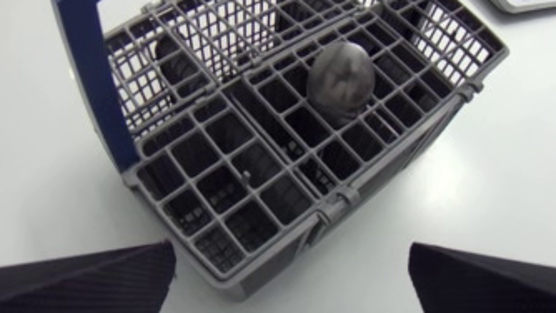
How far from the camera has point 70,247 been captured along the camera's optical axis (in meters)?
0.249

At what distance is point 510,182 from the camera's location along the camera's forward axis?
0.951 feet

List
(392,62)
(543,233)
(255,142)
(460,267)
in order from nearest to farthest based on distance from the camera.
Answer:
(460,267), (255,142), (392,62), (543,233)

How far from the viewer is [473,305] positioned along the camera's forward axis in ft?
0.245

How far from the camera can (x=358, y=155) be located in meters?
0.158

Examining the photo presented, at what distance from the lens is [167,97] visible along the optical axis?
170 mm

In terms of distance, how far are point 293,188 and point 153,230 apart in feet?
0.490

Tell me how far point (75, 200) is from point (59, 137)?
0.065 metres

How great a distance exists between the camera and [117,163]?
0.144 metres

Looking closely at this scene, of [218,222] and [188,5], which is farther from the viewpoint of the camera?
[188,5]

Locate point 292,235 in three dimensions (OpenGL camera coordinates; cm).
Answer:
(0.5, -3.0, -14.2)

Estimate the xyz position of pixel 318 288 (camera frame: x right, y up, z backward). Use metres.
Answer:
(0.028, -0.091, -0.247)

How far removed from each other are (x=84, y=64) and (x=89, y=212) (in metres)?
0.199

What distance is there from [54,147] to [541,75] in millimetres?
511

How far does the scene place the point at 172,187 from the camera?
160 mm

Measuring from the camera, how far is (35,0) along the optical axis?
372 millimetres

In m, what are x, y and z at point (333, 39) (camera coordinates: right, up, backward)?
(0.029, 0.063, -0.192)

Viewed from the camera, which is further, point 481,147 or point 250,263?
point 481,147

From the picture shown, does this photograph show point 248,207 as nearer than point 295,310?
Yes

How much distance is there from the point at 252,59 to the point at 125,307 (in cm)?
12.9

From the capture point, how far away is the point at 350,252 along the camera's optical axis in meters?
0.259

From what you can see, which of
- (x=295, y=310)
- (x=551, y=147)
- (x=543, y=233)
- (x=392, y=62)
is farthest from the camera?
(x=551, y=147)

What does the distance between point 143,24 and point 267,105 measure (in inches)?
3.68
